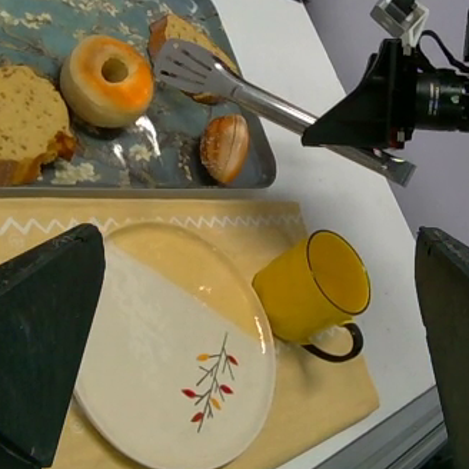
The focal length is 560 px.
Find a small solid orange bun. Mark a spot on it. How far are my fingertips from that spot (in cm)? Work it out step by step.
Where the fingertips would meet: at (256, 238), depth ~ 14.9 cm
Small solid orange bun: at (107, 80), depth ~ 52.3 cm
Ahead = object depth - fingertip depth = 52.3 - 14.9 = 37.4 cm
Right of the fingertips ~ -15.2 cm
Down from the fingertips ~ -10.5 cm
Total distance = sqrt(ahead**2 + right**2 + down**2) = sqrt(37.4**2 + (-15.2)**2 + (-10.5)**2) = 41.7 cm
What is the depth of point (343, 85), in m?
1.020
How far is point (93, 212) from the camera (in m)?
0.469
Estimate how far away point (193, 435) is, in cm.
42.6
